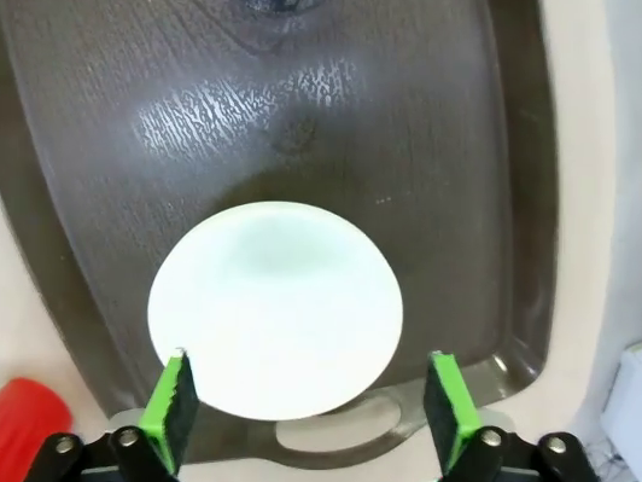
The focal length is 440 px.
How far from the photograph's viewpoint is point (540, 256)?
0.234 meters

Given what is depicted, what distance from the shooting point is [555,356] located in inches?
11.62

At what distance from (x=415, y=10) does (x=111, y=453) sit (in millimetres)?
214

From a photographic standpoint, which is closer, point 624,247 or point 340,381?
point 340,381

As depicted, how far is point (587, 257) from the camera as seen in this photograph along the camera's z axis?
0.858 feet

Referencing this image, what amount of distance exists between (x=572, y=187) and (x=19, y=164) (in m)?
0.319

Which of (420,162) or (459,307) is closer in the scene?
(420,162)

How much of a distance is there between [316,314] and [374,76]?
0.116 m

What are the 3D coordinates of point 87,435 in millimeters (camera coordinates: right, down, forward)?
(-181, 153, 284)

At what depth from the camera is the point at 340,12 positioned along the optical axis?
0.610 ft

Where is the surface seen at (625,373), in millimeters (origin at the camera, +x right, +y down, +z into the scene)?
(1404, 600, 1592)

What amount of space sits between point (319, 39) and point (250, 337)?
14.2cm

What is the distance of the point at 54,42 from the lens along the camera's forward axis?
176 millimetres

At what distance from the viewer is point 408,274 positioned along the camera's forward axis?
248 mm

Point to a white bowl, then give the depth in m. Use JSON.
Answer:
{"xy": [275, 308], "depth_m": 0.188}

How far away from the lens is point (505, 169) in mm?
227

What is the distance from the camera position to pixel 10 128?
182 millimetres

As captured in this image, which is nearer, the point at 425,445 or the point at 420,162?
the point at 420,162
